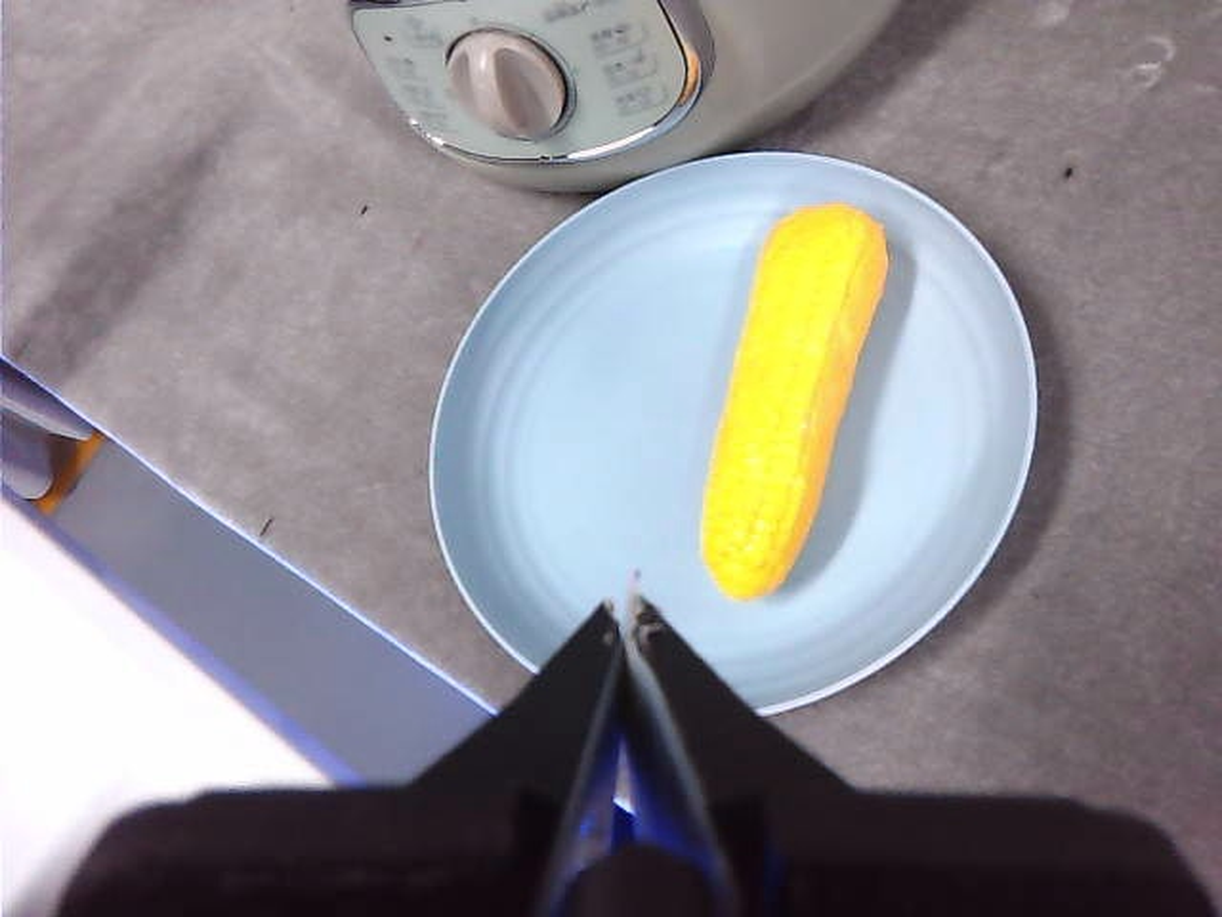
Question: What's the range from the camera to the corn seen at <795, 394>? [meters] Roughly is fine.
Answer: About 0.26m.

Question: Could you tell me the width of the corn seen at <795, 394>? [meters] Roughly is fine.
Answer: I'd estimate 0.04m.

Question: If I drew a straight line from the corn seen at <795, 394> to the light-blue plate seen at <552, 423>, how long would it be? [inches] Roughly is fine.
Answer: It's about 4in.

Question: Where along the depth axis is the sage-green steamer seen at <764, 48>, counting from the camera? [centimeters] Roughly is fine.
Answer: About 29cm from the camera.

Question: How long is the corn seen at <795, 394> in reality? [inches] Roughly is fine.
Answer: close to 5in

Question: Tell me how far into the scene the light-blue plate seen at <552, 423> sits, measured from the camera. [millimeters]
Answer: Roughly 323mm.

